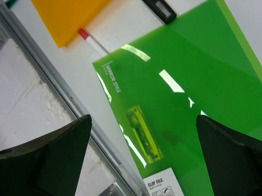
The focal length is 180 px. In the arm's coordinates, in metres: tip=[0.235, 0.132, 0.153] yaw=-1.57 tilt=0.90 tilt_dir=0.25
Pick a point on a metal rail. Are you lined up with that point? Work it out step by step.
Metal rail: pixel (53, 77)
Spot straight below the gripper: (172, 106)
Gap right in the picture ≈ -0.260 m
Gap up in the picture ≈ 0.062 m
Picture right, in the arm's axes = (cos(yaw), sin(yaw)) = (cos(-1.57), sin(-1.57)) = (0.001, -1.000)
Picture up, in the arm's axes = (-sin(yaw), cos(yaw)) = (1.000, 0.001)
Move = gap right * picture right + gap up * picture up = -0.260 * (0.001, -1.000) + 0.062 * (1.000, 0.001) = (0.062, 0.260) m
Target = tip + move = (0.235, 0.132) + (0.062, 0.260) = (0.297, 0.392) m
Length of the move = sqrt(0.062^2 + 0.260^2) = 0.267 m
Lined up (within 0.02 m)? 0.267 >= 0.02, so no
